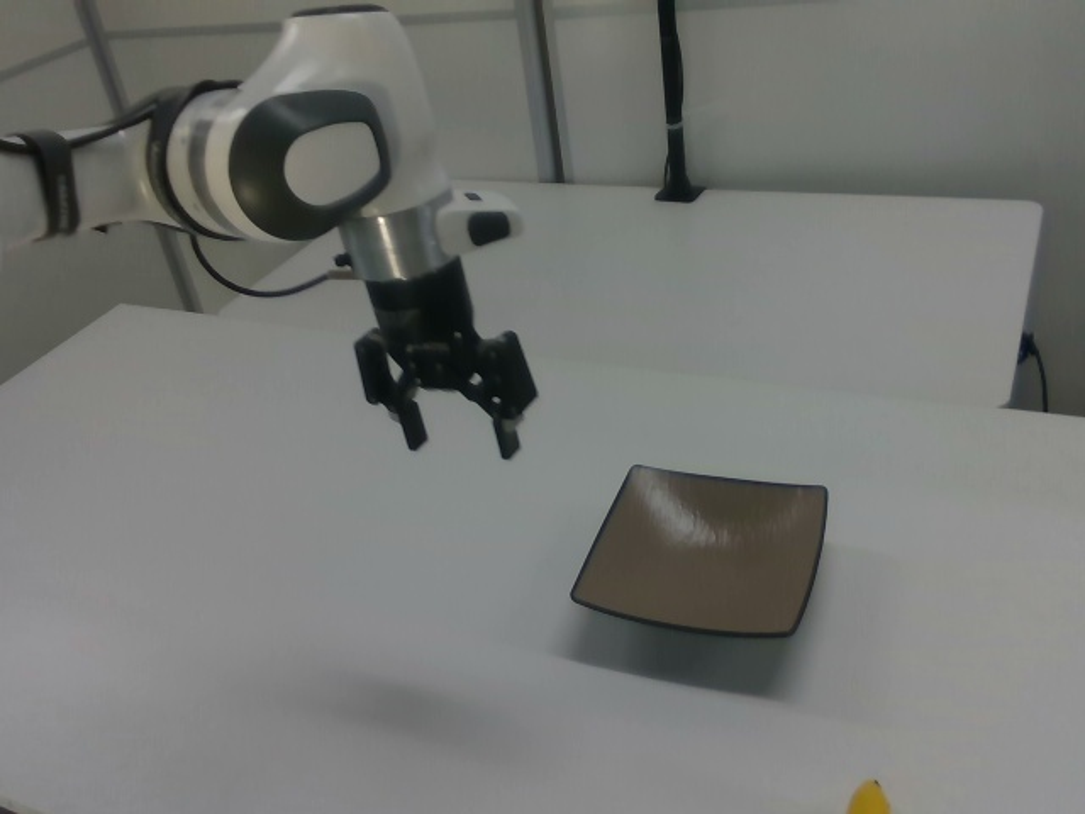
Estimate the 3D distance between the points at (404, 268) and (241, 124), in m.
0.16
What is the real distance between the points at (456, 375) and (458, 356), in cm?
1.4
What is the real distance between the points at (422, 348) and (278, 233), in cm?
17.9
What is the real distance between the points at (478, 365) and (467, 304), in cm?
5.7
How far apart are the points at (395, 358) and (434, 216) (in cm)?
13.8
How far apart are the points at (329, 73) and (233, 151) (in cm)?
8.5
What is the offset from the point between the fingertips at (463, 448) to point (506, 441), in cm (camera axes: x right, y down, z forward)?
3.6, -0.7, -3.7
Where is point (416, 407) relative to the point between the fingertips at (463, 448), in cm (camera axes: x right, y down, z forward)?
-4.1, -3.4, 1.2
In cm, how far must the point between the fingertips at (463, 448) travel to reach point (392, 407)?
6.7
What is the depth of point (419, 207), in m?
0.71
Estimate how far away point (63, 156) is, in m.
0.64
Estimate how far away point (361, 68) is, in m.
0.67
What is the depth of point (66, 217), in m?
0.65
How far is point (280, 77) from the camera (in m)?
0.64
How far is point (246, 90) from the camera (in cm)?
64.6
